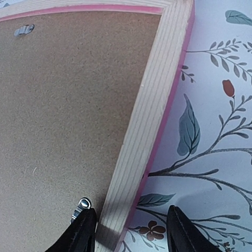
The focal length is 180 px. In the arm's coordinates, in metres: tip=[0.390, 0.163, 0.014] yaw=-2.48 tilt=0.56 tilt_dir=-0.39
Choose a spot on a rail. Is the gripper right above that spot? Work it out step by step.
Rail: at (151, 116)
Going straight down, the gripper lands at: (131, 215)
Gap right in the picture ≈ 0.013 m
Gap up in the picture ≈ 0.057 m
Picture right, in the arm's axes = (cos(yaw), sin(yaw)) = (cos(-2.48), sin(-2.48)) = (-0.789, -0.614)
Picture up, in the arm's axes = (-sin(yaw), cos(yaw)) = (0.614, -0.789)
Move = gap right × picture right + gap up × picture up = 0.013 × (-0.789, -0.614) + 0.057 × (0.614, -0.789) = (0.025, -0.053) m
New position = tip + move = (0.390, 0.163) + (0.025, -0.053) = (0.415, 0.110) m
Distance to move = √(0.025² + (-0.053)²) = 0.059 m
Lined up (within 0.02 m)? 0.059 ≥ 0.02, so no
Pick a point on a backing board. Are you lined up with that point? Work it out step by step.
Backing board: at (49, 116)
Going straight down, the gripper lands at: (131, 215)
Gap right in the picture ≈ -0.061 m
Gap up in the picture ≈ 0.062 m
Picture right, in the arm's axes = (cos(yaw), sin(yaw)) = (cos(-2.48), sin(-2.48)) = (-0.789, -0.614)
Picture up, in the arm's axes = (-sin(yaw), cos(yaw)) = (0.614, -0.789)
Move = gap right × picture right + gap up × picture up = -0.061 × (-0.789, -0.614) + 0.062 × (0.614, -0.789) = (0.086, -0.011) m
New position = tip + move = (0.390, 0.163) + (0.086, -0.011) = (0.476, 0.152) m
Distance to move = √(0.086² + (-0.011)²) = 0.087 m
Lined up (within 0.02 m)? 0.087 ≥ 0.02, so no
